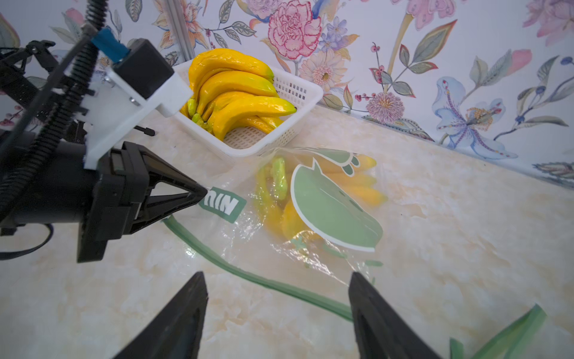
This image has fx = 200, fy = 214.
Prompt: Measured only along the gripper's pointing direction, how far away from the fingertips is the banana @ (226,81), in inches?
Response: 16.4 in along the approach axis.

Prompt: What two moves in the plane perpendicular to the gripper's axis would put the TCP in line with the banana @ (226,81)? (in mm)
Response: It's 124 mm left and 56 mm up in the gripper's frame.

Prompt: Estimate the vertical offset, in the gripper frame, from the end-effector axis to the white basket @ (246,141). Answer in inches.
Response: The gripper should go 2.5 in down.

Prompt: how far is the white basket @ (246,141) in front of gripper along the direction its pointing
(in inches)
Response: I'd say 15.3 in.

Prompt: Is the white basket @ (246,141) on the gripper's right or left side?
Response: Left, I think.

